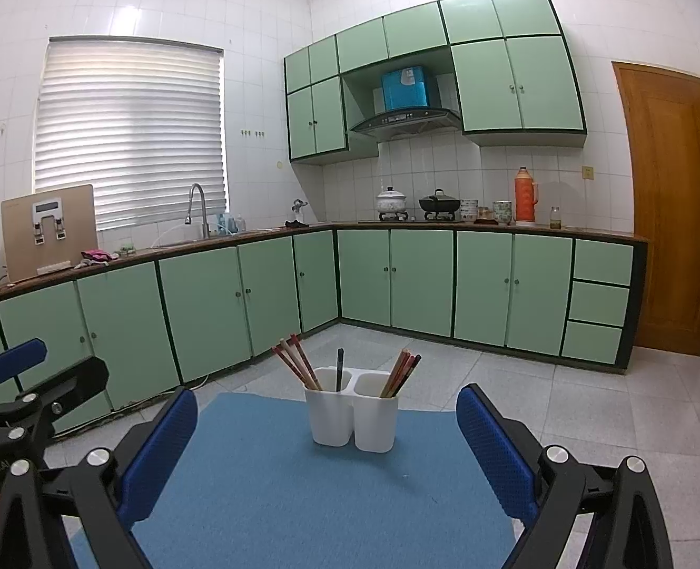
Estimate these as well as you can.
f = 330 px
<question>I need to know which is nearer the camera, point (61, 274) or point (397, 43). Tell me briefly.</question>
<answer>Point (61, 274) is nearer.</answer>
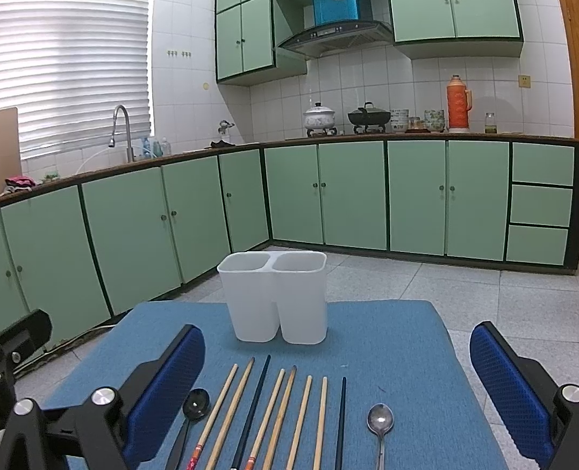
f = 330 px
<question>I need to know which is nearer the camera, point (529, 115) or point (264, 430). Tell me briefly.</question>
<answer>Point (264, 430) is nearer.</answer>
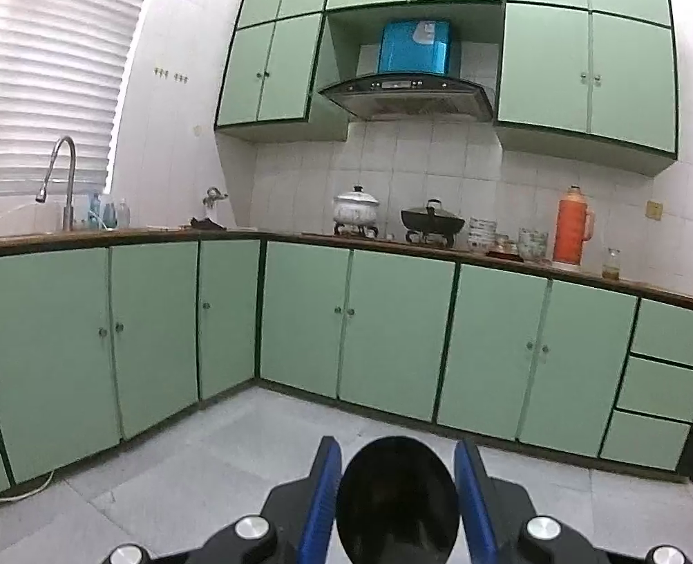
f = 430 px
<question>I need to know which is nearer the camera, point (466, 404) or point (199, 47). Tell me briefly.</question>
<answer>Point (466, 404) is nearer.</answer>
